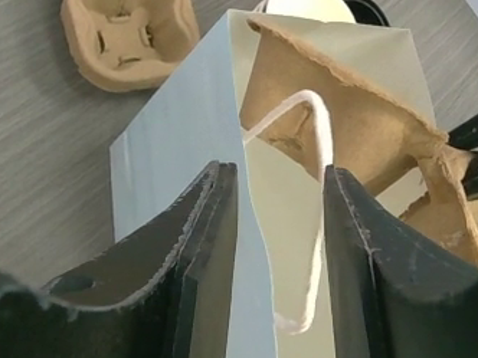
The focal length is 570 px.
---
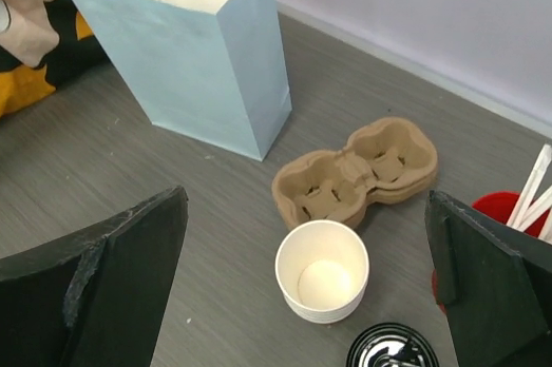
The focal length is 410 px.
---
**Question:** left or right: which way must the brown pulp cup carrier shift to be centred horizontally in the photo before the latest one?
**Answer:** Right.

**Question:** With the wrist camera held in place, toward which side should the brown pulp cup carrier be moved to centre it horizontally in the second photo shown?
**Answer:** Left.

